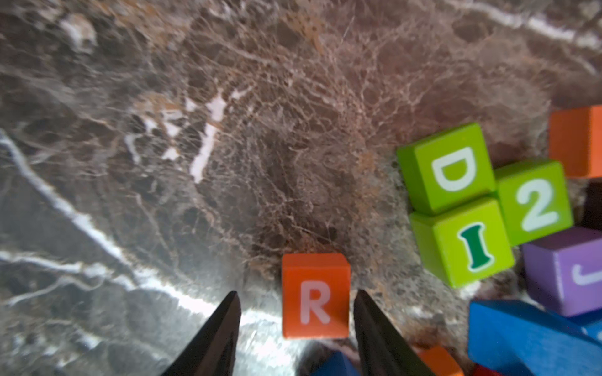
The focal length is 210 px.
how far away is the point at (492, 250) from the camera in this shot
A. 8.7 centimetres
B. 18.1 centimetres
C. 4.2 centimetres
A

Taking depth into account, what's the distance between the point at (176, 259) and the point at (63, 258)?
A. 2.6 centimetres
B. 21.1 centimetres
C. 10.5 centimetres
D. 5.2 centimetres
D

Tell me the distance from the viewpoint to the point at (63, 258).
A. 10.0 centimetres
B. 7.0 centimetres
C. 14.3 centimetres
A

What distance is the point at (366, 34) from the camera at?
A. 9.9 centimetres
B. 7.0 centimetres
A

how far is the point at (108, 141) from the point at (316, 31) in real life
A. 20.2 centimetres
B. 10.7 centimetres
B

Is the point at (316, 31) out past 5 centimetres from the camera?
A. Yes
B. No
A

